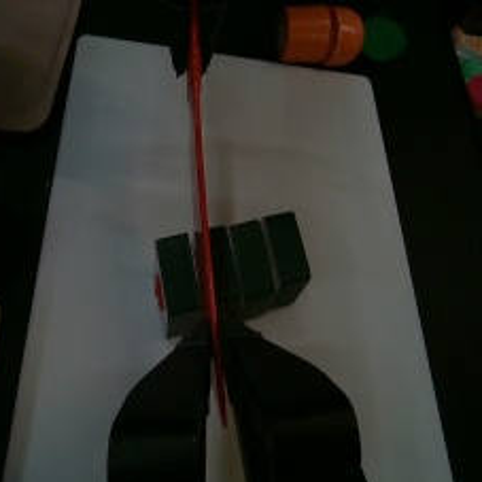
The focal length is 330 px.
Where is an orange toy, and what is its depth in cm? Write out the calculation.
Location: (323, 30)
Edges: (282, 33), (363, 38)
Apparent size = sqrt((363 - 282)**2 + (38 - 33)**2) = 81 px
Real size ~ 6.4 cm
Depth = focal length * real size / apparent size = 330 * 6.4 / 81 = 26.1 cm
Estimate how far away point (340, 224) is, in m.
0.221
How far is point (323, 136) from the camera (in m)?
0.246
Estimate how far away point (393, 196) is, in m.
0.234
